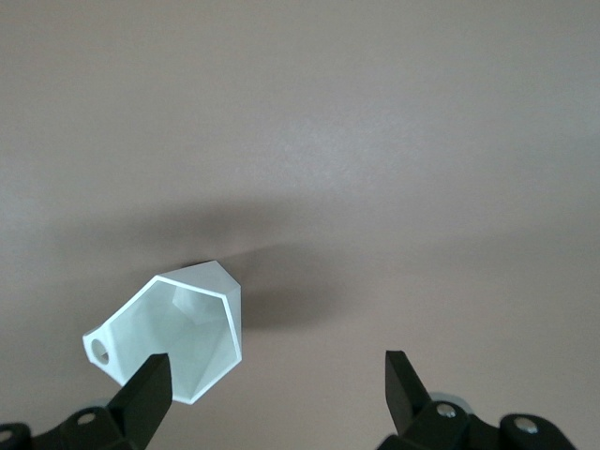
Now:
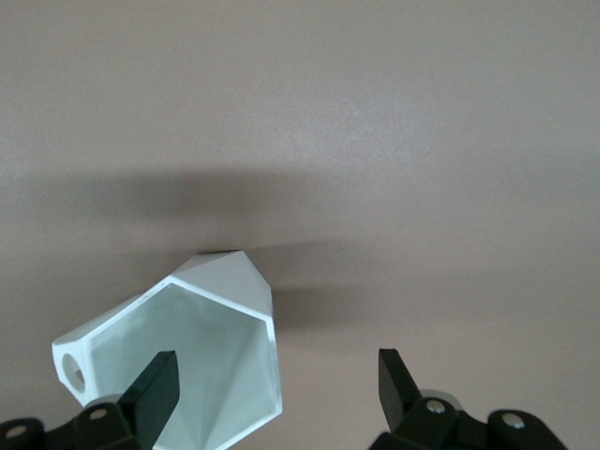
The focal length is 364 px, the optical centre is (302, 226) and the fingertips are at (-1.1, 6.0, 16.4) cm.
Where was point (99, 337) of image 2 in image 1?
[116, 320]
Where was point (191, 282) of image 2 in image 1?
[173, 279]
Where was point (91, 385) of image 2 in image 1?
[113, 357]
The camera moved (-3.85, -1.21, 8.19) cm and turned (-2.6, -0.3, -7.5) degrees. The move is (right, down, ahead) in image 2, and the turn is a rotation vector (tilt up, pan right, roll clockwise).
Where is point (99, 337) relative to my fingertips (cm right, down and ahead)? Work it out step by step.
Same point in image 1: (116, 320)
Lens distortion: small
Without the rotation = (116, 320) rotated by (2.6, 0.3, 7.5) degrees = (111, 278)
Parallax in y = 278 - 337 = -59 px
Pixels from centre = 278 - 226 = 52 px
Depth = (focal length × move down - pixels from centre × move ahead) / parallax = (364 × (-1.21) - 52 × 8.19) / (-59) = (-440.44 - 425.88) / (-59) = -866.32 / (-59) = 14.7 cm
Right of the camera = (x - centre x) × depth / focal length = (99 - 302) × 14.7 / 364 = -8.2 cm
Down from the camera = (y - centre y) × depth / focal length = (337 - 226) × 14.7 / 364 = 4.5 cm
Offset = (right, down, depth) - fingertips = (-8.2, 4.5, 14.7) - (-1.1, 6.0, 16.4) = (-7.1, -1.5, -1.7) cm
If I closed now, would that point be between the fingertips? no
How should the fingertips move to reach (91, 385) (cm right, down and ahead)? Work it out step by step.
Same point in image 1: (113, 357)
Lens distortion: small
Without the rotation = (113, 357) rotated by (2.6, 0.3, 7.5) degrees = (104, 313)
Parallax in y = 313 - 385 = -72 px
Pixels from centre = 313 - 226 = 87 px
Depth = (focal length × move down - pixels from centre × move ahead) / parallax = (364 × (-1.21) - 87 × 8.19) / (-72) = (-440.44 - 712.53) / (-72) = -1152.97 / (-72) = 16.0 cm
Right of the camera ≈ -9.4 cm
Down from the camera ≈ 7.1 cm
Offset = (right, down, depth) - fingertips = (-9.4, 7.1, 16.0) - (-1.1, 6.0, 16.4) = (-8.3, 1.1, -0.4) cm
If I closed now, would that point be between the fingertips? no
